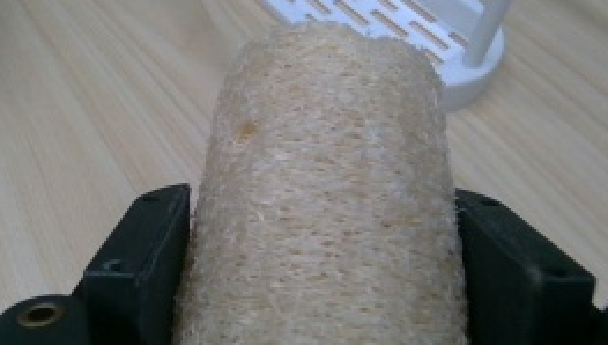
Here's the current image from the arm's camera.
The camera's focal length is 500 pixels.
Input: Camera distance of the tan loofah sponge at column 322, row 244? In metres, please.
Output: The depth is 0.069 meters.
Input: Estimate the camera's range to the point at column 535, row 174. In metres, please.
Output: Around 0.195 meters.
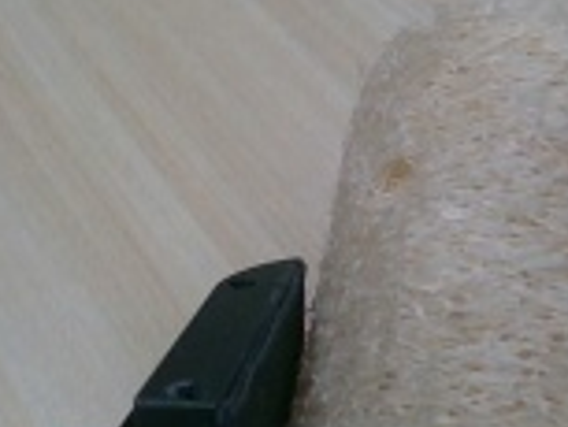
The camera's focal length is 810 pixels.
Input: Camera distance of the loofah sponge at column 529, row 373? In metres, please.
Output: The depth is 0.064 meters.
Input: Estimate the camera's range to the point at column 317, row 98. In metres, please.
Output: Around 0.165 meters.
